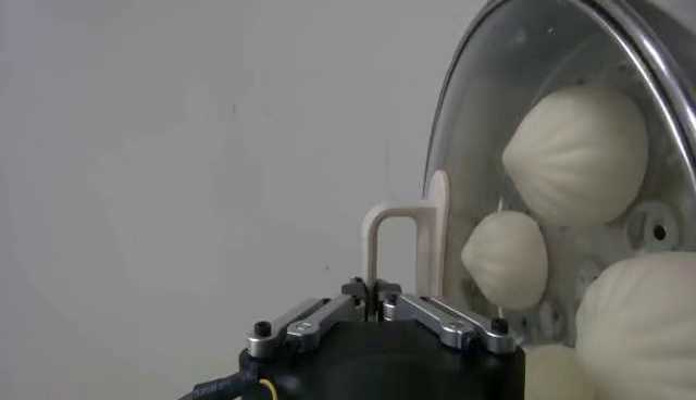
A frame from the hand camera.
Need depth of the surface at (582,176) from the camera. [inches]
About 6.9 inches from the camera.
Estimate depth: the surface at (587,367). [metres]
0.144 metres from the camera.
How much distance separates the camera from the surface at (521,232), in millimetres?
Roughly 258 millimetres from the viewpoint.
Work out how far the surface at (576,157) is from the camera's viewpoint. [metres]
Its depth is about 0.175 metres.
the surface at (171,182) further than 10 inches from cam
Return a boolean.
True
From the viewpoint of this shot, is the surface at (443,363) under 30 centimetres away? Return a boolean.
True
